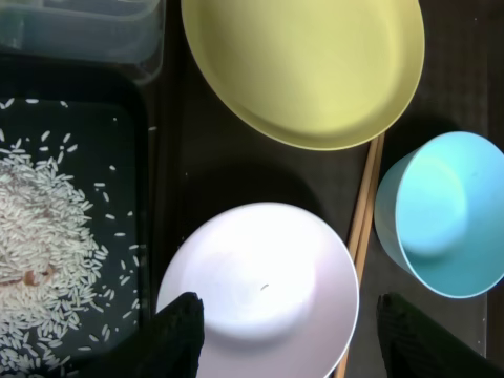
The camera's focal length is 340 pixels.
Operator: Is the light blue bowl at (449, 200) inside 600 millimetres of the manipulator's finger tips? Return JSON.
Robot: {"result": true}
